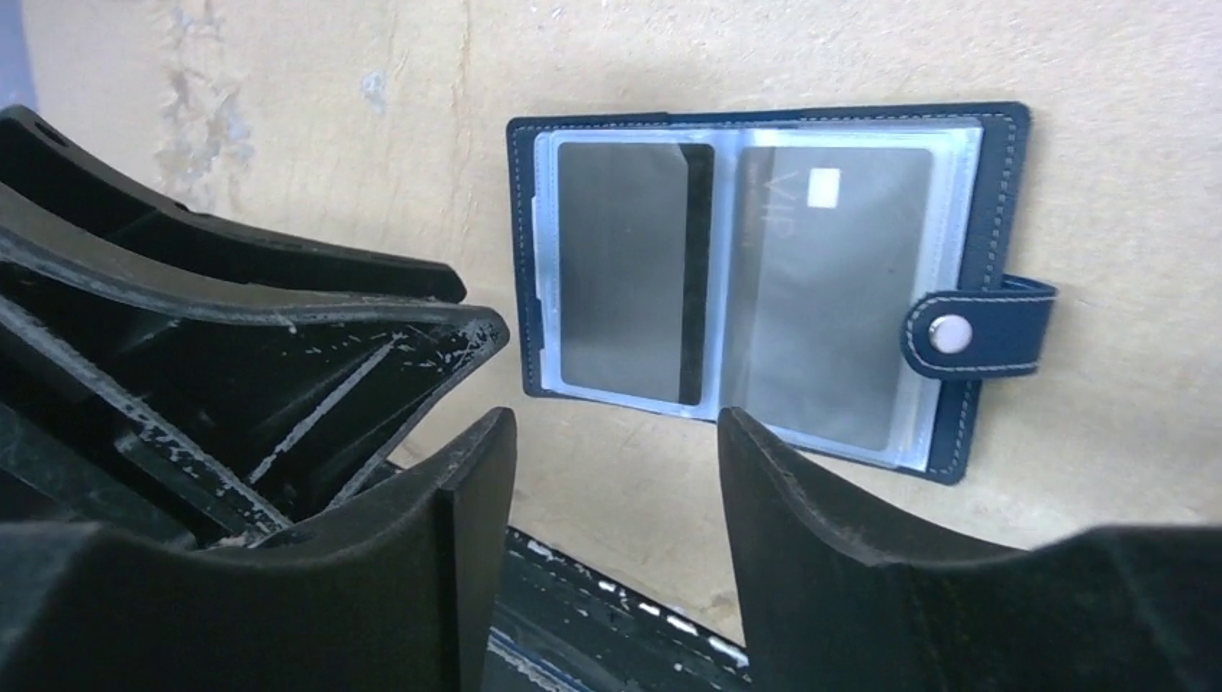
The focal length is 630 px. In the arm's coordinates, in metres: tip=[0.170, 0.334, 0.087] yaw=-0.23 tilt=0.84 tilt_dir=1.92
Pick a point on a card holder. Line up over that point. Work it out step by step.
Card holder: at (761, 251)
Going straight down, the gripper lands at: (723, 364)
Gap right in the picture ≈ 0.011 m
Gap up in the picture ≈ 0.036 m
Picture right, in the arm's axes = (cos(yaw), sin(yaw)) = (cos(-0.23), sin(-0.23)) = (0.974, -0.228)
Picture up, in the arm's axes = (-sin(yaw), cos(yaw)) = (0.228, 0.974)
Move = gap right × picture right + gap up × picture up = 0.011 × (0.974, -0.228) + 0.036 × (0.228, 0.974) = (0.019, 0.033) m
Target = tip + move = (0.170, 0.334) + (0.019, 0.033) = (0.189, 0.367) m
Length of the move = √(0.019² + 0.033²) = 0.038 m
Lined up before moving (within 0.02 m)? 0.038 ≥ 0.02, so no
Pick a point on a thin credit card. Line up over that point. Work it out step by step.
Thin credit card: at (829, 219)
Going straight down, the gripper lands at: (723, 364)
Gap right in the picture ≈ 0.031 m
Gap up in the picture ≈ 0.046 m
Picture right, in the arm's axes = (cos(yaw), sin(yaw)) = (cos(-0.23), sin(-0.23)) = (0.974, -0.228)
Picture up, in the arm's axes = (-sin(yaw), cos(yaw)) = (0.228, 0.974)
Move = gap right × picture right + gap up × picture up = 0.031 × (0.974, -0.228) + 0.046 × (0.228, 0.974) = (0.041, 0.038) m
Target = tip + move = (0.170, 0.334) + (0.041, 0.038) = (0.211, 0.372) m
Length of the move = √(0.041² + 0.038²) = 0.056 m
Lined up before moving (within 0.02 m)? 0.056 ≥ 0.02, so no
